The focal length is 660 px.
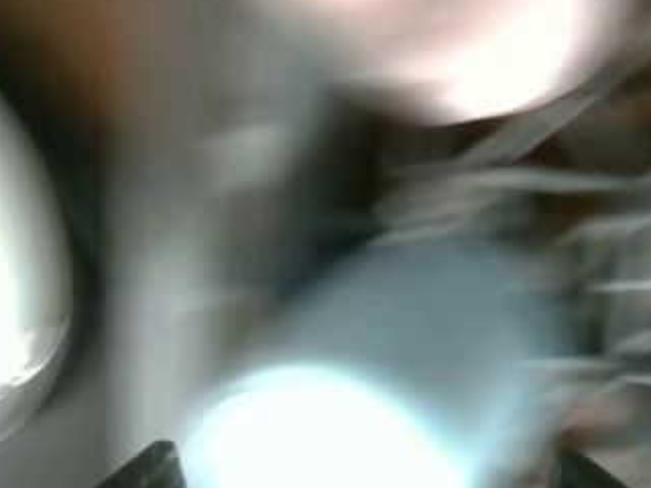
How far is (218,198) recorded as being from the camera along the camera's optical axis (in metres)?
0.169

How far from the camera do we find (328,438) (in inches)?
5.24

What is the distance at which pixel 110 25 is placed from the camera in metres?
0.248

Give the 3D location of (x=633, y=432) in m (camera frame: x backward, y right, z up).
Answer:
(-0.204, 0.098, -0.060)

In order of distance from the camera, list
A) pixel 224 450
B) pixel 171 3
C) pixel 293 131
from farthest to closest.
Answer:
pixel 171 3, pixel 293 131, pixel 224 450

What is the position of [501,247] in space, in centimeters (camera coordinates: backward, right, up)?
(-20.5, 5.6, -0.1)

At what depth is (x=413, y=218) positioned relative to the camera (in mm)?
213

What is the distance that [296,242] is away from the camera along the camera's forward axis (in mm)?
187

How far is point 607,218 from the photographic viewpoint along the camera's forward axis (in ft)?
0.635

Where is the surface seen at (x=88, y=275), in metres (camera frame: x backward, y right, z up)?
(-0.269, -0.094, -0.012)

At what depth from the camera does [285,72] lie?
0.163 meters

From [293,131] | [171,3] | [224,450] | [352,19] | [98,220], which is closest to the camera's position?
[352,19]

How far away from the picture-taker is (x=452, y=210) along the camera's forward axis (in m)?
0.209

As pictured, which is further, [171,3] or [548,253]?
[171,3]

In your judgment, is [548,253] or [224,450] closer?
[224,450]

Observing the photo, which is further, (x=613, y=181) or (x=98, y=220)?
(x=98, y=220)

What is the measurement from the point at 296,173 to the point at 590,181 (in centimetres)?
8.7

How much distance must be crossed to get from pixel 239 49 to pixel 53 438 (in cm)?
20.9

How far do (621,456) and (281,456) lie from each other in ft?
0.420

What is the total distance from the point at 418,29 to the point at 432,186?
9.3 cm

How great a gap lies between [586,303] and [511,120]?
0.200 feet

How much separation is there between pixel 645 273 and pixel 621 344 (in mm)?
23

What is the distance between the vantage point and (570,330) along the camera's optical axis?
204 millimetres
